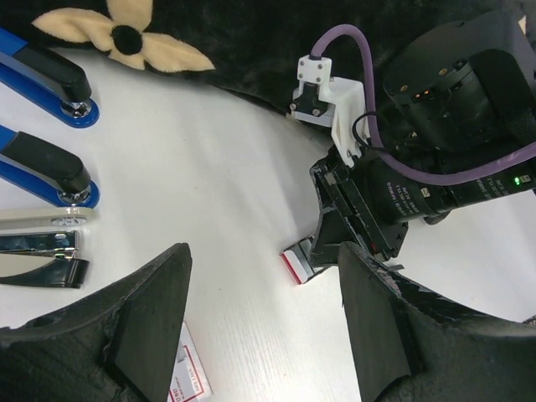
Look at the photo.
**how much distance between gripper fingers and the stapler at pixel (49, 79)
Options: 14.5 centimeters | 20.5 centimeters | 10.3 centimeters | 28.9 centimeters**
28.9 centimeters

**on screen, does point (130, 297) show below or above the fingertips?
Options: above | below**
below

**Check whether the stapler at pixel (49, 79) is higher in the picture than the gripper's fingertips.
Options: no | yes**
yes

